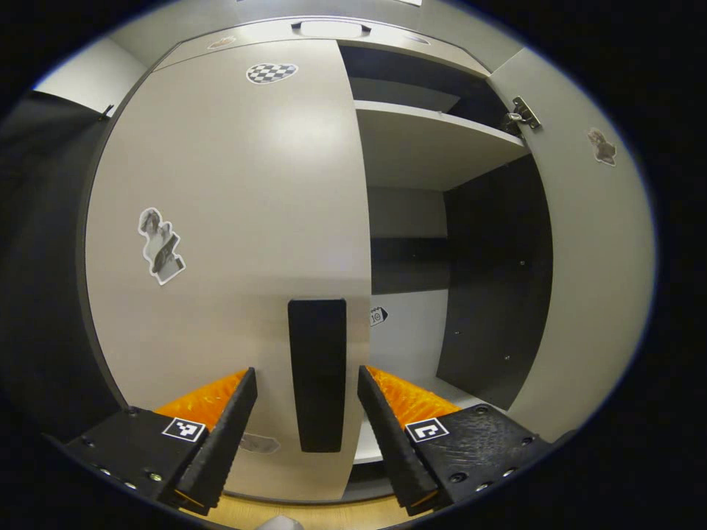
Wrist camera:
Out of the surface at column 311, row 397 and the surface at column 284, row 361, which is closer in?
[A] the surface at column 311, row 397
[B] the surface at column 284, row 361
A
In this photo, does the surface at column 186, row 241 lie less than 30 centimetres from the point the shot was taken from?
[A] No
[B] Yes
B
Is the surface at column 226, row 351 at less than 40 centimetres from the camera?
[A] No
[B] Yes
B
